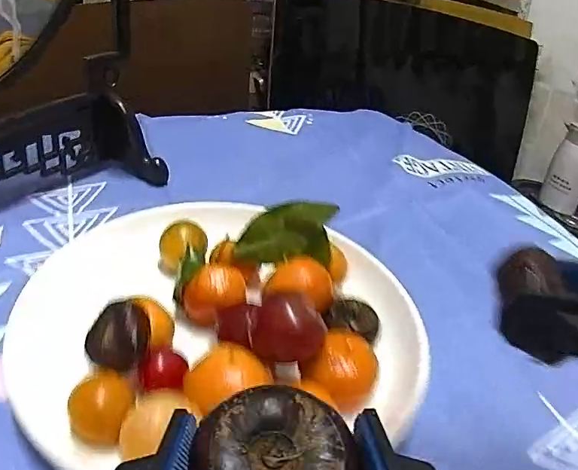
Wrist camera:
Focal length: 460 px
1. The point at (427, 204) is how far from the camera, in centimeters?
49.8 centimeters, roughly.
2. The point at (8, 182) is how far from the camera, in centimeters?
44.9 centimeters, roughly.
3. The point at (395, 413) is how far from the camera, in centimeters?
22.6 centimeters, roughly.
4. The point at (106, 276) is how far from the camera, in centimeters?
31.4 centimeters, roughly.
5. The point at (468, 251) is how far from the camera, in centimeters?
42.6 centimeters, roughly.
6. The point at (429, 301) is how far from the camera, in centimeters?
35.8 centimeters, roughly.
